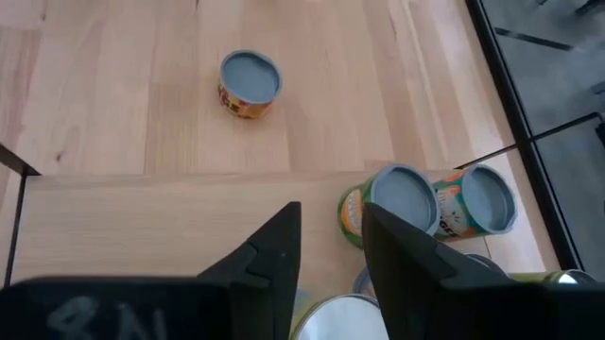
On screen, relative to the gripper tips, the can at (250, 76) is higher.
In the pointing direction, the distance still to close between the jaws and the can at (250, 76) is 0.235 m.
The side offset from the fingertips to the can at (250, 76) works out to 0.065 m left.
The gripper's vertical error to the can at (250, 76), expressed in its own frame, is 0.034 m up.
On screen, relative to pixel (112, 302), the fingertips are higher.
